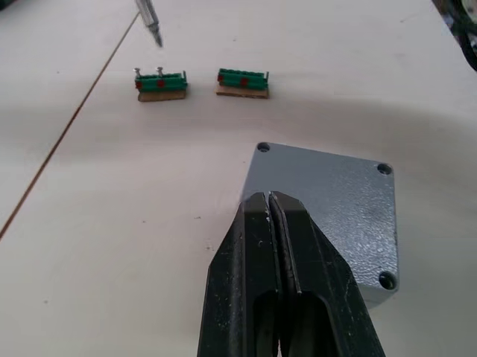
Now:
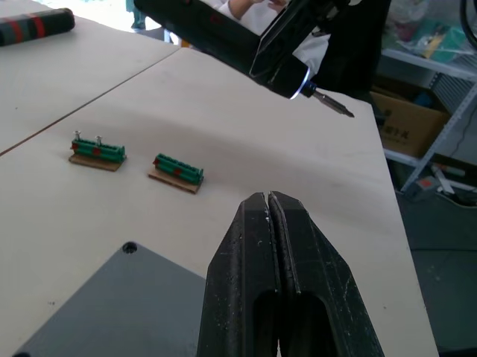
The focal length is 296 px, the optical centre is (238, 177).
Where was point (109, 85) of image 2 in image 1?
[129, 18]
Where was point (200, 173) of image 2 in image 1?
[267, 77]
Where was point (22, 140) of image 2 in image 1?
[85, 94]
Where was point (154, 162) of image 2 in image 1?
[218, 79]
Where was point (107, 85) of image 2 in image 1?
[127, 19]
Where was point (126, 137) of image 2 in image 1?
[175, 64]
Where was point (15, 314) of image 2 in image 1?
[173, 232]
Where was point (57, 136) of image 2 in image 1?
[113, 81]
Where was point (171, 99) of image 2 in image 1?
[195, 14]
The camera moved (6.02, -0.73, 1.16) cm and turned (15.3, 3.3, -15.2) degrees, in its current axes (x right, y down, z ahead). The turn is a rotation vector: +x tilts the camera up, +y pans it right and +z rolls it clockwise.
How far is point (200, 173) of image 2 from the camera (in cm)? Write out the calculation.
In image 1: (267, 77)
Lens distortion: small
Without the rotation = (267, 77) rotated by (-15.3, -3.3, 15.2) degrees = (263, 167)
Disparity in x = 263 − 200 = 63 px
Pixels from centre = 263 − 238 = 25 px
Depth = (focal length × move right − pixels from centre × move ahead) ÷ disparity = (296 × 6.02 − 25 × 1.16) ÷ 63 = (1781.92 − 29) ÷ 63 = 1752.92 ÷ 63 = 27.8 cm
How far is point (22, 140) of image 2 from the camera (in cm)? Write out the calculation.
In image 1: (85, 94)
Lens distortion: small
Without the rotation = (85, 94) rotated by (-15.3, -3.3, 15.2) degrees = (89, 135)
Disparity in x = 89 − 22 = 67 px
Pixels from centre = 89 − 238 = -149 px
Depth = (focal length × move right − pixels from centre × move ahead) ÷ disparity = (296 × 6.02 − (-149) × 1.16) ÷ 67 = (1781.92 − (-172.84)) ÷ 67 = 1954.76 ÷ 67 = 29.2 cm
